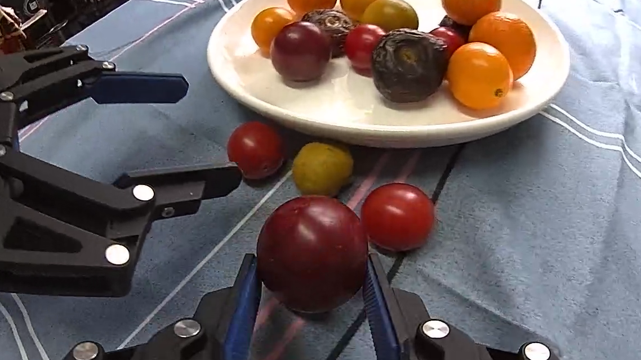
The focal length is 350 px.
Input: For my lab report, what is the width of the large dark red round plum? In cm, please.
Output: Just about 3.6 centimetres.
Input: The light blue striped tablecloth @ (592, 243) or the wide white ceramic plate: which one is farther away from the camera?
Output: Looks like the wide white ceramic plate.
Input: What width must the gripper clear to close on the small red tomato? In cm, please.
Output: roughly 3.0 centimetres
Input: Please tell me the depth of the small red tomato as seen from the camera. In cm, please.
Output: I'd say 13.2 centimetres.
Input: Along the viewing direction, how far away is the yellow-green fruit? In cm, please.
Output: 15.5 centimetres or so.
